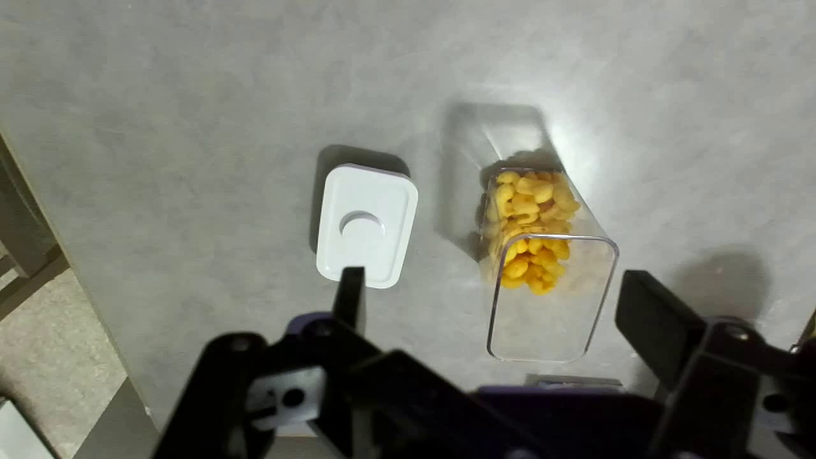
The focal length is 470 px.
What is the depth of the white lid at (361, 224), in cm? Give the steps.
Real span ≈ 10.7 cm
Edges: (320, 217), (409, 234)
Span in the image = √((409 - 320)² + (234 - 217)²) = 91 px
Depth = focal length · real span / span in the image = 470 · 10.7 / 91 = 55.3 cm
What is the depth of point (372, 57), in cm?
47.5
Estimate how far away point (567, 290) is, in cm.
52.0
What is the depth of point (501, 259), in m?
0.435
